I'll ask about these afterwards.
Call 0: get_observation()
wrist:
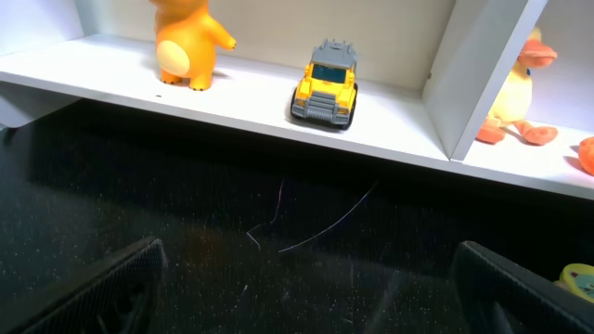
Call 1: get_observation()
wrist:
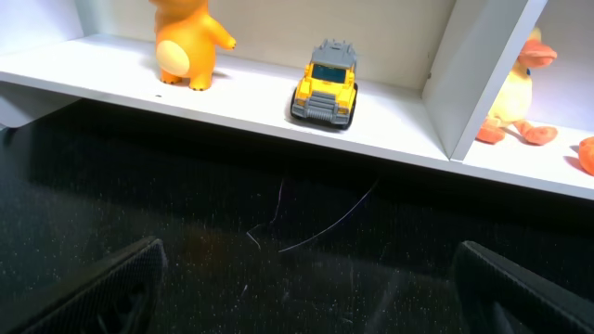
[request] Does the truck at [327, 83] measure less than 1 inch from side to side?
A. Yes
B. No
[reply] B
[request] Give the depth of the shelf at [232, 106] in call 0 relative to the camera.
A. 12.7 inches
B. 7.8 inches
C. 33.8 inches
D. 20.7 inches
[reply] A
